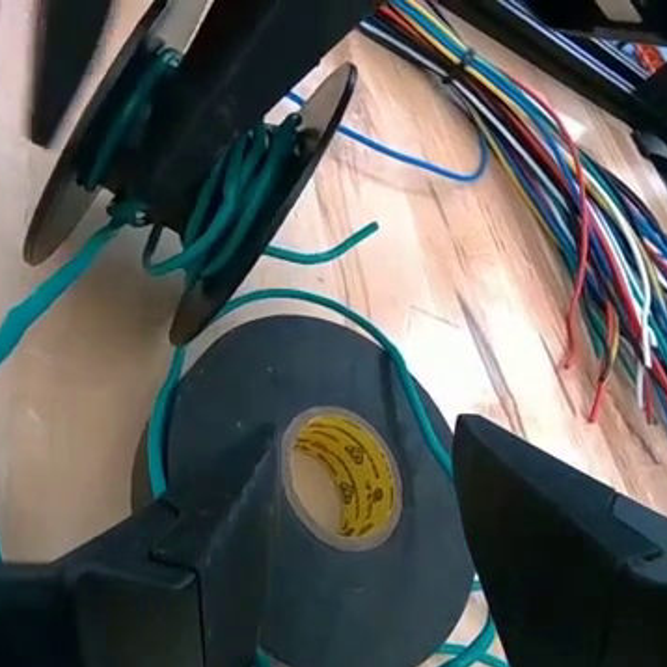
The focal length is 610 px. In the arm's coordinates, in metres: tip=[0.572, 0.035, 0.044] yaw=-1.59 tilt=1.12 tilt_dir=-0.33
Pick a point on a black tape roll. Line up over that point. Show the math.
Black tape roll: pixel (366, 604)
Where the gripper would land: (294, 503)
Error right in the image: about 0.010 m
Error up in the image: about -0.021 m
Image right, in the arm's axes = (cos(yaw), sin(yaw)) = (cos(-1.59), sin(-1.59)) = (-0.019, -1.000)
Image up, in the arm's axes = (-sin(yaw), cos(yaw)) = (1.000, -0.019)
Move = error right * image right + error up * image up = 0.010 * (-0.019, -1.000) + (-0.021) * (1.000, -0.019) = (-0.021, -0.010) m
Target = tip + move = (0.572, 0.035) + (-0.021, -0.010) = (0.551, 0.025) m
Distance to move = sqrt((-0.021)^2 + (-0.010)^2) = 0.023 m
Lined up to begin with (within 0.02 m)? 0.023 >= 0.02, so no
